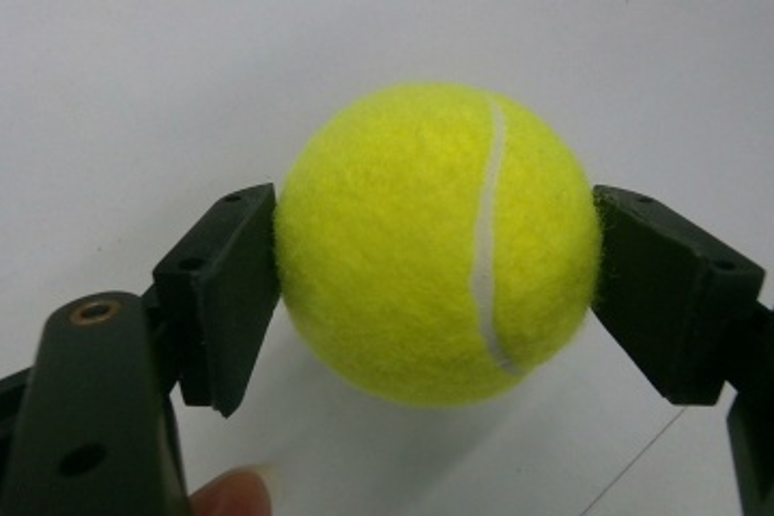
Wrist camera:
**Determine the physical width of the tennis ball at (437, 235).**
68 millimetres

